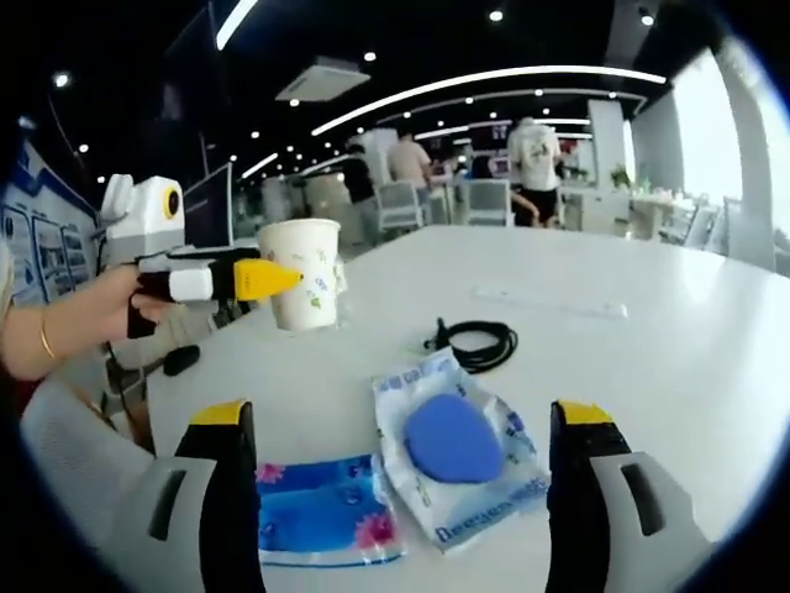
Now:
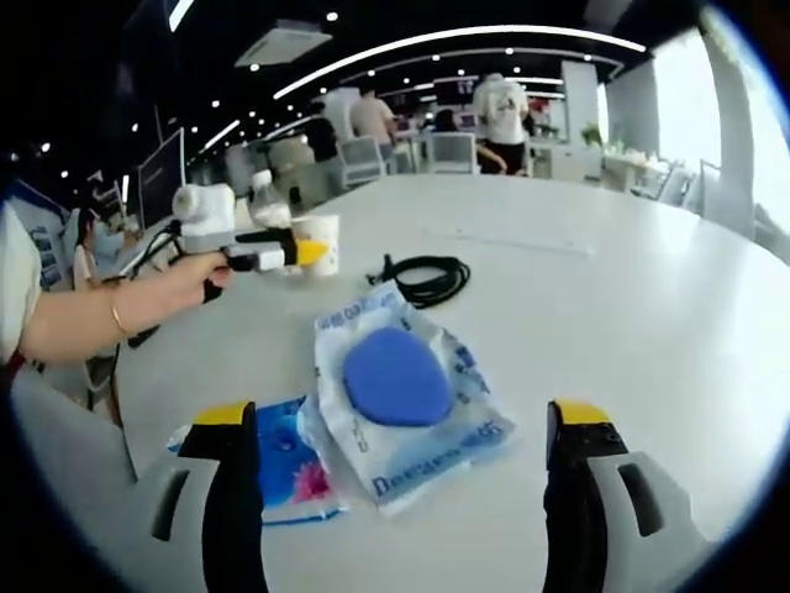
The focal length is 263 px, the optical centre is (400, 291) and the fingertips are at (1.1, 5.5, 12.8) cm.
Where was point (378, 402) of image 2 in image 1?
[438, 460]
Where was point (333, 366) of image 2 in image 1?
[395, 428]
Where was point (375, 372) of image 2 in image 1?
[435, 434]
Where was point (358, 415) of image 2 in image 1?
[420, 474]
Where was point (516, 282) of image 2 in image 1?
[559, 348]
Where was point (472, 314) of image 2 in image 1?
[521, 380]
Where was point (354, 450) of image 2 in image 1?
[419, 504]
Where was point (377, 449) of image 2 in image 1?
[438, 503]
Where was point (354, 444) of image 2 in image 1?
[419, 499]
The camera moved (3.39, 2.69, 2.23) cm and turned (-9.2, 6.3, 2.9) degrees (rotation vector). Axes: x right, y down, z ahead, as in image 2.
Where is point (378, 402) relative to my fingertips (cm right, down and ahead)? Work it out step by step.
In image 1: (438, 460)
Lens distortion: too large to triangulate
Depth ≈ 18.2 cm
Right of the camera ≈ -1.6 cm
Down from the camera ≈ 8.2 cm
Offset = (right, down, depth) - fingertips = (-1.6, 8.2, 18.2) - (1.1, 5.5, 12.8) = (-2.7, 2.7, 5.4) cm
If I closed now, would that point be between the fingertips? no
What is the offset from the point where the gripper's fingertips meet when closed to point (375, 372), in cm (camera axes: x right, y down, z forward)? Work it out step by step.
In image 1: (435, 434)
Lens distortion: too large to triangulate
Depth ≈ 20.7 cm
Right of the camera ≈ -2.0 cm
Down from the camera ≈ 6.6 cm
Offset = (right, down, depth) - fingertips = (-2.0, 6.6, 20.7) - (1.1, 5.5, 12.8) = (-3.1, 1.1, 7.9) cm
If I closed now, would that point be between the fingertips? no
